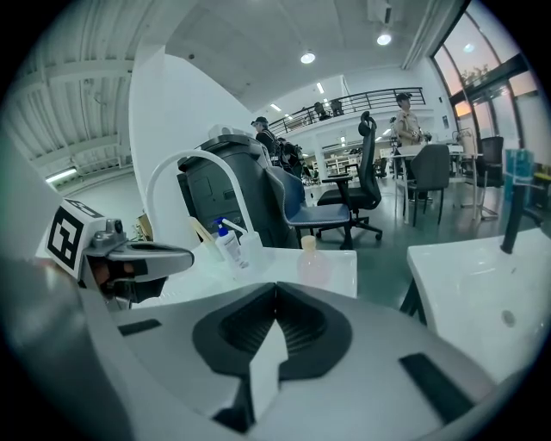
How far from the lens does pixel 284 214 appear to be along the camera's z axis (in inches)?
31.07

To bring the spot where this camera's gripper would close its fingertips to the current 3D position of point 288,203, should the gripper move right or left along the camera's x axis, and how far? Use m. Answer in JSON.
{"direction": "right", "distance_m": 0.092}

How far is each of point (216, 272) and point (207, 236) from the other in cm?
13.1

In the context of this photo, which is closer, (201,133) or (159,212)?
(159,212)

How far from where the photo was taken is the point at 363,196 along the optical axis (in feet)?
3.087

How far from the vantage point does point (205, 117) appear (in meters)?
1.621

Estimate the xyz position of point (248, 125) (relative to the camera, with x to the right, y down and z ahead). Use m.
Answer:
(-0.619, -2.087, 2.494)

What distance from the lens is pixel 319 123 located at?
4.148m

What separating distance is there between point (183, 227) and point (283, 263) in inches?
28.64

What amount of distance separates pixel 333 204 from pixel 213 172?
86.7 cm

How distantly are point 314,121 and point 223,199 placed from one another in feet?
18.276

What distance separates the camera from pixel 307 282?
0.265m

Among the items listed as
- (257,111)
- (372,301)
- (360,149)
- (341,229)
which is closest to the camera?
(372,301)

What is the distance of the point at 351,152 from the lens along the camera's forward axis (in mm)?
4036

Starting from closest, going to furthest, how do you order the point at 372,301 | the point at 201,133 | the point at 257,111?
the point at 372,301, the point at 201,133, the point at 257,111

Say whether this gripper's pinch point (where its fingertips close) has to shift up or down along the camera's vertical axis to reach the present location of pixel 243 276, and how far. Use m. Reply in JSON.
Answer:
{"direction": "down", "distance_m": 0.118}

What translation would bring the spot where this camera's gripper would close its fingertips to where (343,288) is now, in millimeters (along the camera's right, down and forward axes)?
(137, 81, 107)

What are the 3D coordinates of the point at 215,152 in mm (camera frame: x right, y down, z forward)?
(-325, -353, 615)

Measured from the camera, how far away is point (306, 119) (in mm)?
4473

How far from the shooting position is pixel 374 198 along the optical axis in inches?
35.50

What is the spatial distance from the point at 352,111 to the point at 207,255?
6222mm

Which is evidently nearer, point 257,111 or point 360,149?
point 360,149

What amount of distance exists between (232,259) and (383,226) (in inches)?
60.40

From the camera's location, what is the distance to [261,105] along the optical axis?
13.802ft

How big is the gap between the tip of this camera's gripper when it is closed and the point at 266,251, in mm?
303

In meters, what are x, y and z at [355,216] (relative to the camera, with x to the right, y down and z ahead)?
(0.809, -0.019, 1.201)

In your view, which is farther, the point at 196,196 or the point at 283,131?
the point at 283,131
